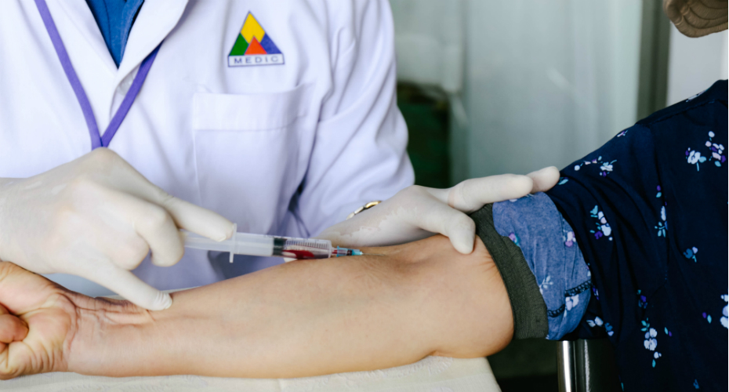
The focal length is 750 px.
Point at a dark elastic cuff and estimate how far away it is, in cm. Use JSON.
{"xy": [513, 277], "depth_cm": 46.0}
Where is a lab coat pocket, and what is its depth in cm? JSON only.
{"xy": [248, 154], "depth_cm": 56.7}
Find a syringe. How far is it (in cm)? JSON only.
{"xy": [268, 245], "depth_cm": 45.9}
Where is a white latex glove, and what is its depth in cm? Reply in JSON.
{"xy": [435, 211], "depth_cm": 48.4}
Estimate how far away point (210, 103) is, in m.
0.54
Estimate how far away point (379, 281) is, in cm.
46.5
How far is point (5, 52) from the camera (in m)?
0.51
